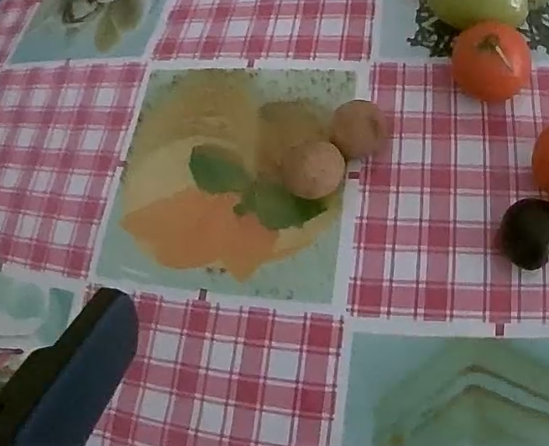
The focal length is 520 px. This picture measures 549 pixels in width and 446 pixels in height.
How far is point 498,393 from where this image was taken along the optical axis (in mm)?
179

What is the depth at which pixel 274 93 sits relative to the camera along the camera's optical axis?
24.9 cm

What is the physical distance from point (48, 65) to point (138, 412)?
0.215 meters

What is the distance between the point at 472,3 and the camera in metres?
0.209

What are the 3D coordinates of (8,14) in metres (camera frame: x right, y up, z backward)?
(-0.208, 0.146, -0.331)

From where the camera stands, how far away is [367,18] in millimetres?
252

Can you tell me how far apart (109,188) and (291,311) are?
0.113 metres

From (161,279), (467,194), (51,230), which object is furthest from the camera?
(51,230)

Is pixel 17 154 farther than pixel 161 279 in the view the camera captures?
Yes

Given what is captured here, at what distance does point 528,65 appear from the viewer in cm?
19.8

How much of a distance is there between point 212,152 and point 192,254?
0.051 m

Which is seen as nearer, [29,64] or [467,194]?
[467,194]

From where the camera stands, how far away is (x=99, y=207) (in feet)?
0.824

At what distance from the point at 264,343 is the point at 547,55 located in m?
0.191

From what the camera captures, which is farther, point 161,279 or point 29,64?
point 29,64

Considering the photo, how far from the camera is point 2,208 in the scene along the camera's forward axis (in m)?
0.267

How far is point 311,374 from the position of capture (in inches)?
7.83

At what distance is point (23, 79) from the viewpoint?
0.298 m

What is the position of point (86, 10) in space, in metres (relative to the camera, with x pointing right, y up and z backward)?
(-0.131, 0.136, -0.309)

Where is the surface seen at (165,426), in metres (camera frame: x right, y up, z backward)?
(-0.047, -0.086, -0.203)

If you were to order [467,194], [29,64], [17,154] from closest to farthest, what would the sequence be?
1. [467,194]
2. [17,154]
3. [29,64]

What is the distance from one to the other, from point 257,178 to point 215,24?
0.102 metres

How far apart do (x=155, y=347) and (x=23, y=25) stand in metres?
0.251
